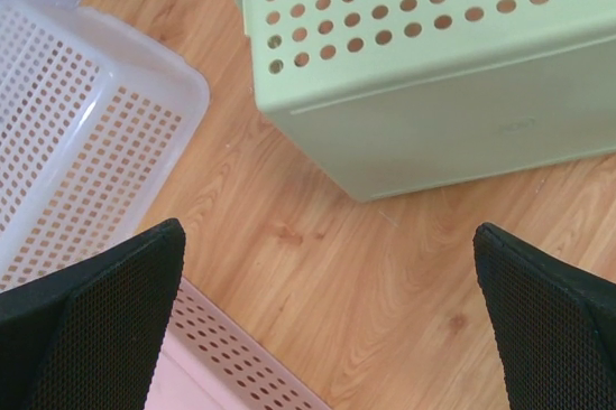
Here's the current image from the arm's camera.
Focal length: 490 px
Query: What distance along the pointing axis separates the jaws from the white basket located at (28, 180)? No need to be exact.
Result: 19 centimeters
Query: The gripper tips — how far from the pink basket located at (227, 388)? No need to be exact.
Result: 27 centimeters
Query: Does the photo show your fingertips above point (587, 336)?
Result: yes
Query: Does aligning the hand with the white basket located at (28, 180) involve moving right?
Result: no
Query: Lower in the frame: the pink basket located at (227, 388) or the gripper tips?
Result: the pink basket located at (227, 388)
